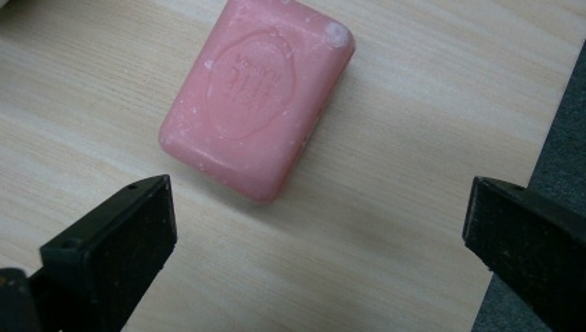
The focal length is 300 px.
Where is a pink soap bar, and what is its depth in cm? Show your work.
Location: (277, 51)
Edge pixels: (198, 58), (314, 121)
Span in the image = √((314 - 198)² + (121 - 58)²) = 132 px
Physical span ≈ 5.1 cm
Distance from the camera = focal length × physical span / span in the image = 300 × 5.1 / 132 = 11.6 cm
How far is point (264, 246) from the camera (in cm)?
14.1
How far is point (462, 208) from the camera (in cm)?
13.5
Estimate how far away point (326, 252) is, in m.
0.14
